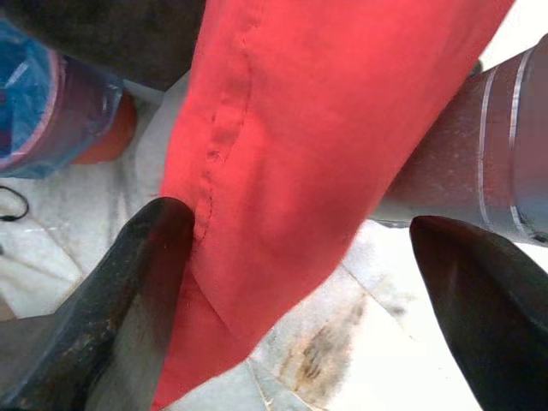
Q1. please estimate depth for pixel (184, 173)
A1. approximately 9.5 cm

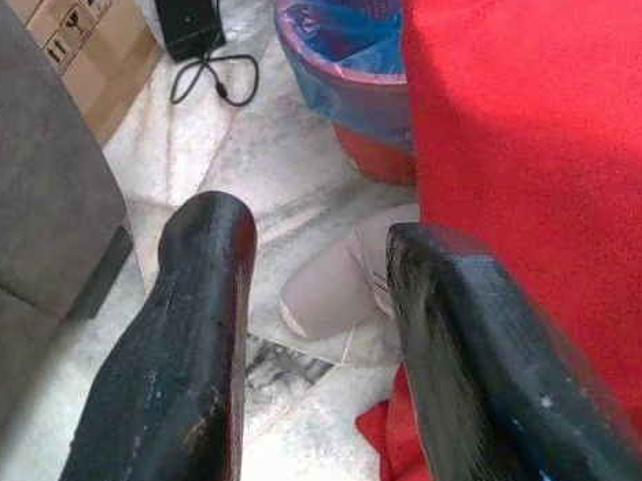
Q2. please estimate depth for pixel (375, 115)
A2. approximately 56.6 cm

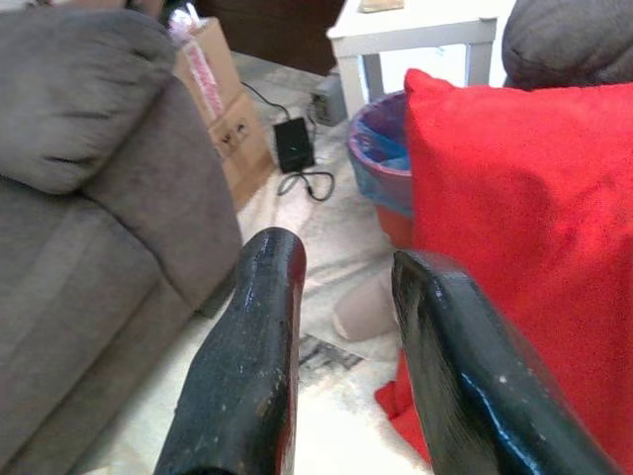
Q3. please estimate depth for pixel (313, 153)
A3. approximately 113.3 cm

